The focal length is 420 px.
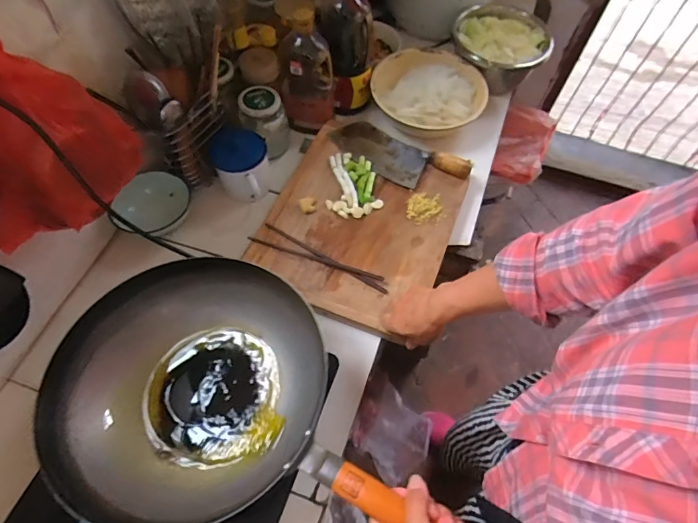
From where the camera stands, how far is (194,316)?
1.894 ft

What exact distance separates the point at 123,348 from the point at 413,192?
0.524m

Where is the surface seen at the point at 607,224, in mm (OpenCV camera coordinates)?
(220, -31, 344)

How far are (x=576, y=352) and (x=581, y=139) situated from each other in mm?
1994

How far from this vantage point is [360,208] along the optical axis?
2.453 feet

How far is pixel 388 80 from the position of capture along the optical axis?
3.147 ft

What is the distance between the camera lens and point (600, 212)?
36.6 cm

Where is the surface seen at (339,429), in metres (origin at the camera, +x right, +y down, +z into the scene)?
(-0.014, 0.257, 0.636)

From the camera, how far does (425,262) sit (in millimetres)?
688

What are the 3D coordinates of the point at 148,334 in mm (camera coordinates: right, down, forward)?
(-263, 96, 564)

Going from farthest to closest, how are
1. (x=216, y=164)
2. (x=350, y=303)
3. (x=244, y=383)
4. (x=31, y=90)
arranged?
(x=216, y=164), (x=350, y=303), (x=244, y=383), (x=31, y=90)

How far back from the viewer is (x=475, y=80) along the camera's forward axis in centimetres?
91.4

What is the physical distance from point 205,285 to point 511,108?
1.283 m

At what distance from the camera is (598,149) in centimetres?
189.5

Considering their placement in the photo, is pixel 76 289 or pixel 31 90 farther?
pixel 76 289

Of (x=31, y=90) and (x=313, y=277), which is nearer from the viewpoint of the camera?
(x=31, y=90)

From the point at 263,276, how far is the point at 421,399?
3.259ft

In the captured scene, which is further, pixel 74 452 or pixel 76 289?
pixel 76 289

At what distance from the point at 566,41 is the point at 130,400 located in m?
1.456

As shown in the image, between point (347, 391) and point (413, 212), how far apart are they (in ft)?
1.081

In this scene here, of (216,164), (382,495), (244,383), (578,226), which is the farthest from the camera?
(216,164)

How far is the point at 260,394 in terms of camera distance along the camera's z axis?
0.569 m

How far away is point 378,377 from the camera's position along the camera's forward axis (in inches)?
50.72
